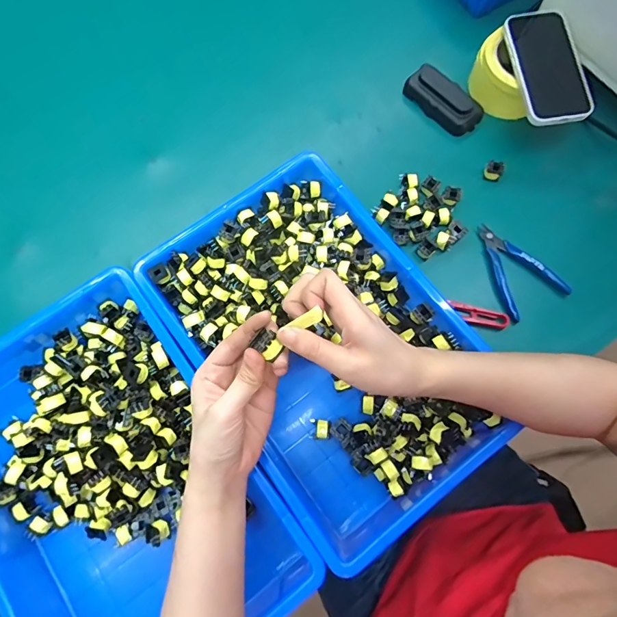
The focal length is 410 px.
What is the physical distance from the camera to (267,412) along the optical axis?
1.105 feet

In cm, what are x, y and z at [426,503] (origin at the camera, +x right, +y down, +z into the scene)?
(10.7, 17.8, 37.1)

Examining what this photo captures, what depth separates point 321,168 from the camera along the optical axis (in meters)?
0.460

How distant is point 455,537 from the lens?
0.464 metres

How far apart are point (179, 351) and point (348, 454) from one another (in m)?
0.203

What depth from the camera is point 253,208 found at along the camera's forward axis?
47.0cm

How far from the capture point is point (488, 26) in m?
0.559

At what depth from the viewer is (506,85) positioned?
491 millimetres

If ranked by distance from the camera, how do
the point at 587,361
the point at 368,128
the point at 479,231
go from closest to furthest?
the point at 587,361 < the point at 479,231 < the point at 368,128

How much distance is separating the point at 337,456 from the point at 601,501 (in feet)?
1.150

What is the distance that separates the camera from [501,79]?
495 millimetres

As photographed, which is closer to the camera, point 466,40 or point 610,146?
point 610,146

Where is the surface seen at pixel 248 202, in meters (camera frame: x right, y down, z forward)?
(-0.069, -0.122, 0.469)

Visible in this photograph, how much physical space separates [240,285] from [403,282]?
17.6 centimetres

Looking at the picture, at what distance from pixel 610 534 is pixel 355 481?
21.2 centimetres

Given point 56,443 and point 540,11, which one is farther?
point 540,11

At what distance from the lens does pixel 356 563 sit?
0.354 meters

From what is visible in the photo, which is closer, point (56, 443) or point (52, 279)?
point (56, 443)

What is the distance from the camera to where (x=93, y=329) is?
1.436 feet

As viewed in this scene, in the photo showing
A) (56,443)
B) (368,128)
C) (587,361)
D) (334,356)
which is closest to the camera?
(334,356)

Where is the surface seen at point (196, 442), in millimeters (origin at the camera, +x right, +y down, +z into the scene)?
(-85, 102, 309)

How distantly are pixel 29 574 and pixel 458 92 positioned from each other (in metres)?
0.710

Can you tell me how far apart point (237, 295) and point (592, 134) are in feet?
1.623
